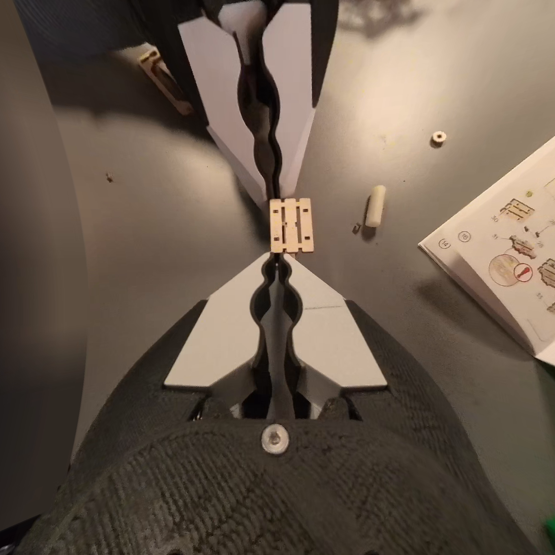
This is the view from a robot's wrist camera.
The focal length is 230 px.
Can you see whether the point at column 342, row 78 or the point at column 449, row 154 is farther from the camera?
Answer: the point at column 342, row 78
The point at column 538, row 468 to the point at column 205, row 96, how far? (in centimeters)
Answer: 26 cm
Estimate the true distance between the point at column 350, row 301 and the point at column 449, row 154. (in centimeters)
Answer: 15 cm
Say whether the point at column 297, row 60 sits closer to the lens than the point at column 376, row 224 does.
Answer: yes
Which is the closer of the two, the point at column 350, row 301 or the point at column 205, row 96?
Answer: the point at column 350, row 301
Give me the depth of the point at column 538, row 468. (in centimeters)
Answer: 12 cm
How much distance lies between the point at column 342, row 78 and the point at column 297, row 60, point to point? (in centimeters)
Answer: 10 cm
